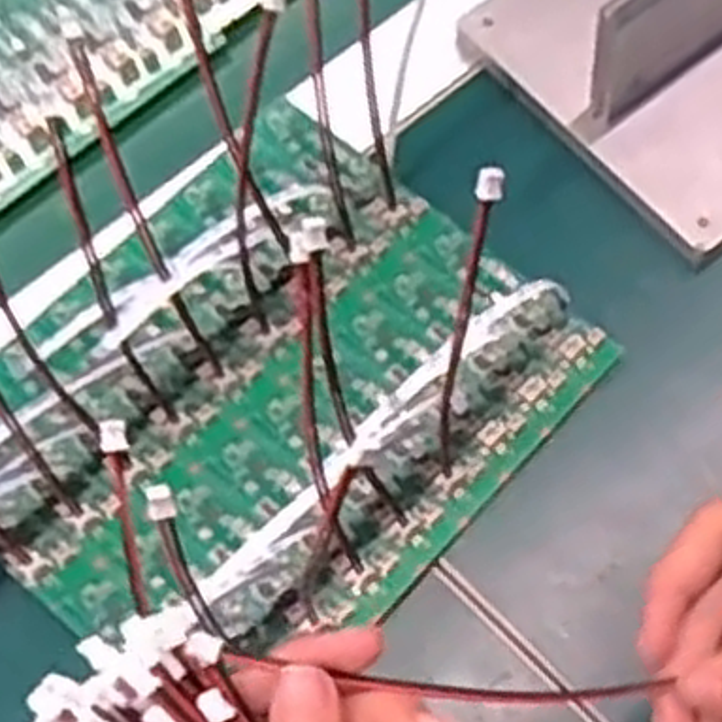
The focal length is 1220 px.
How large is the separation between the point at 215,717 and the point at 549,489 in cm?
17.3

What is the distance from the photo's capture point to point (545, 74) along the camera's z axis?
0.482 metres

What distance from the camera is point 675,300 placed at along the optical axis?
1.458 feet

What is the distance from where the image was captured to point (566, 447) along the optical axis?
0.422 m

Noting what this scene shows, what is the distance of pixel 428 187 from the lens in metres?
0.487

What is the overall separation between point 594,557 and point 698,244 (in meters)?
0.124

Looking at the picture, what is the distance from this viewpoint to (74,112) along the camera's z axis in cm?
50.6

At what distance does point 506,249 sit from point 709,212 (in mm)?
77

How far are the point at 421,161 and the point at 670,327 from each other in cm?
12.1

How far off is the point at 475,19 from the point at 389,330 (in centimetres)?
13.4

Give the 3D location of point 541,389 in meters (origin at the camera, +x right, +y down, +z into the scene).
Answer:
(0.064, 0.010, 0.426)

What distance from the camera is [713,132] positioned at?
1.528 ft

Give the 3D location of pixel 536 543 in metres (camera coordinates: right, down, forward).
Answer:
(0.060, 0.062, 0.408)

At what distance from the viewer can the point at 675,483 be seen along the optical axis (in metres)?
0.412

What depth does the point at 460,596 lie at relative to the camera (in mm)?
402

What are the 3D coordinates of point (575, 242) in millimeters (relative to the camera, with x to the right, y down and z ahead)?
(82, -44, 465)

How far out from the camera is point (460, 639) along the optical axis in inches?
15.64

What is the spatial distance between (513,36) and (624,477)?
0.181 meters
